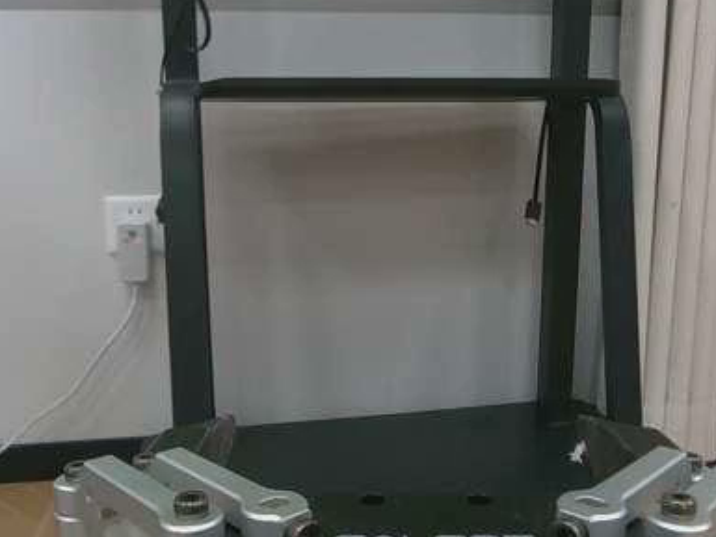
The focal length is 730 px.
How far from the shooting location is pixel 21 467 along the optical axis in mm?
1112

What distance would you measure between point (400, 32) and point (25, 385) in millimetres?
770

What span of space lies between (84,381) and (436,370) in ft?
1.797

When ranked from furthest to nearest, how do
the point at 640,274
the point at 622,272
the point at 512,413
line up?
the point at 512,413
the point at 640,274
the point at 622,272

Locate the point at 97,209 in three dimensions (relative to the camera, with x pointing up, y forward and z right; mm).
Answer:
(87, 1062, -377)

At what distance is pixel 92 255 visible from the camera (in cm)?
107.5

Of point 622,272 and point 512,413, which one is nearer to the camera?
point 622,272

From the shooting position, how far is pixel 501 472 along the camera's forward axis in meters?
0.968

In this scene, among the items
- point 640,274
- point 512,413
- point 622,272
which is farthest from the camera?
point 512,413

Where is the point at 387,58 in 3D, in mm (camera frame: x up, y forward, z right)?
(311, 1072, 45)

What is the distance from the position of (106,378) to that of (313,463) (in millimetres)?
356

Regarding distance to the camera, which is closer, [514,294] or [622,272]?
[622,272]

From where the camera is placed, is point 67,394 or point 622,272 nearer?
point 622,272

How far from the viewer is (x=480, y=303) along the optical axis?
1.174 m

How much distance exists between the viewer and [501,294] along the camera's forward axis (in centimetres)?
117.5

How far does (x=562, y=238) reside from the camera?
41.56 inches

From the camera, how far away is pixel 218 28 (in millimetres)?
1034

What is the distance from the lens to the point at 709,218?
3.377 feet

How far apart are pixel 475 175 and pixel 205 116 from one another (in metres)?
0.416

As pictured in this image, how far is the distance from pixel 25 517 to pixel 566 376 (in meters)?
0.811

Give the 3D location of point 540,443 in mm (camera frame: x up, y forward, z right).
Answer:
(-254, 1051, 265)

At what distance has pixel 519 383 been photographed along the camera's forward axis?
1212mm

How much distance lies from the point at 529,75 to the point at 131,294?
0.687m
